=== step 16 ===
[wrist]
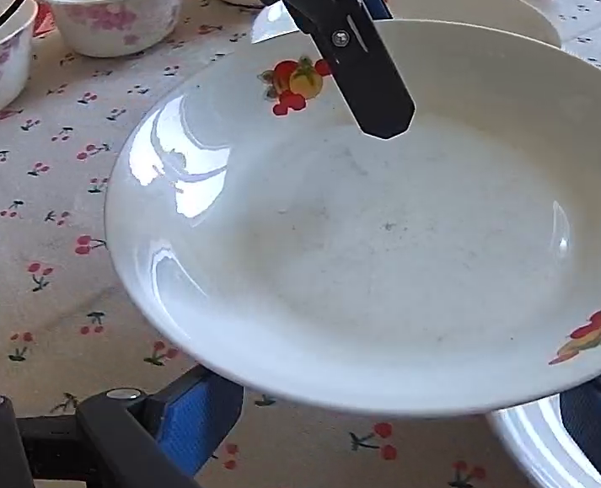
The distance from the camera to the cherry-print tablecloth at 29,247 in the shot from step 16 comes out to 27 centimeters.
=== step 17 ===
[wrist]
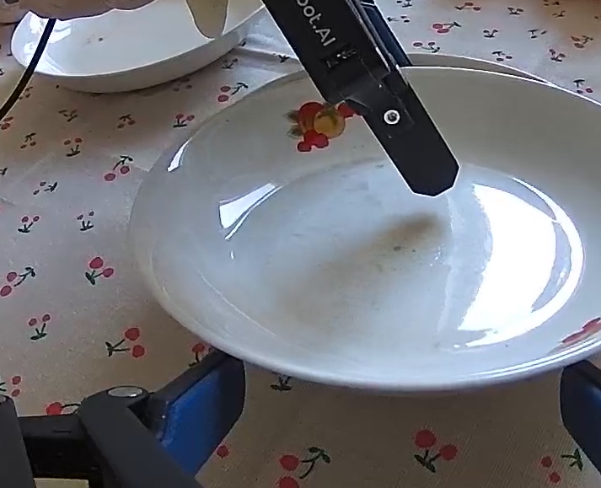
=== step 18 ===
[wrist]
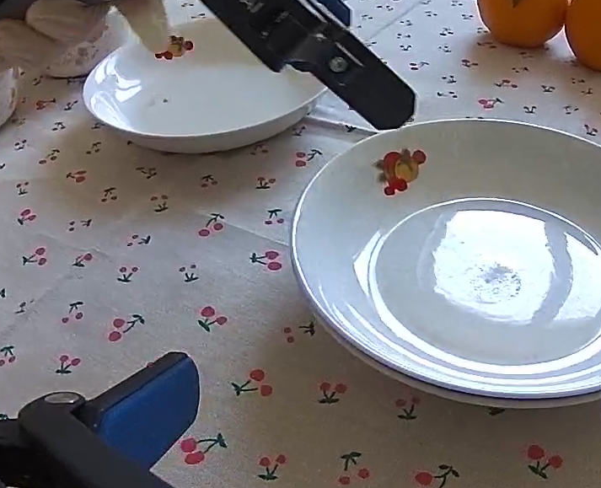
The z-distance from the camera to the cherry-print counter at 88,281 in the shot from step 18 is 30 centimeters.
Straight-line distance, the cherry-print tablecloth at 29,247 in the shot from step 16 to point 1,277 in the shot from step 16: 2 centimeters.
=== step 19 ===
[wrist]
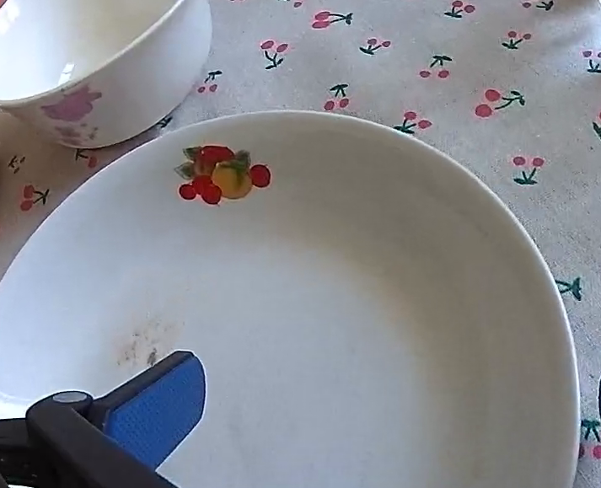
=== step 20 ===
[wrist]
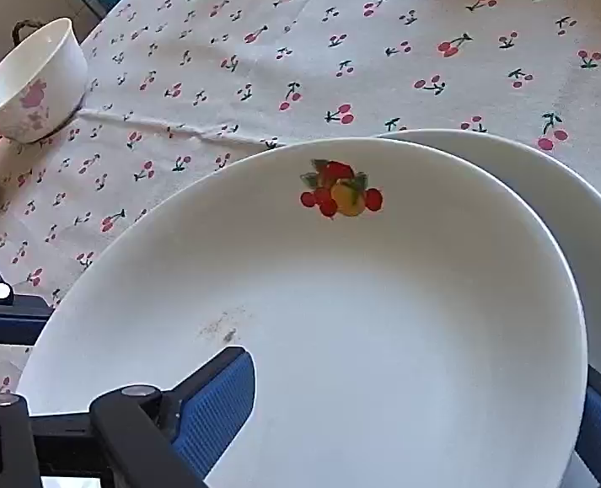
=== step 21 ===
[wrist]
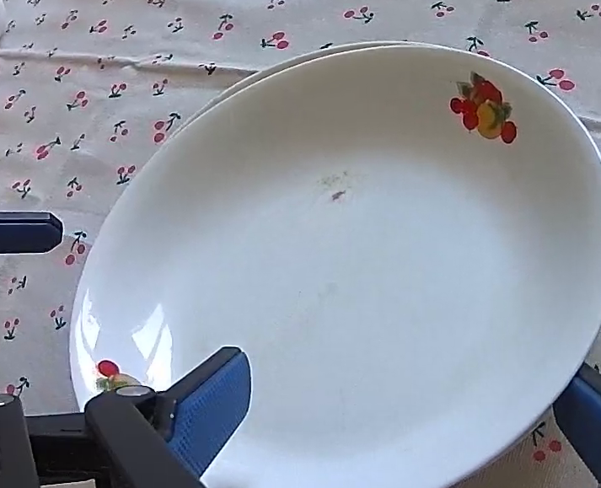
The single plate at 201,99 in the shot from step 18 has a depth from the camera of 43 centimeters.
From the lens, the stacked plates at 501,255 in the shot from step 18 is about 28 centimeters away.
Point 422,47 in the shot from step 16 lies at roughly 20 centimeters from the camera.
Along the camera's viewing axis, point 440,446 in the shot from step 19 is 16 centimeters out.
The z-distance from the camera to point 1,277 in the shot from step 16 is 26 centimeters.
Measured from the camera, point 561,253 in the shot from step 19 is 18 centimeters away.
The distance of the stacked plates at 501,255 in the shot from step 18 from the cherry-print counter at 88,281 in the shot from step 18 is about 20 centimeters.
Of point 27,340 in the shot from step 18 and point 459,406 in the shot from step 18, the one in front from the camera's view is point 459,406 in the shot from step 18.
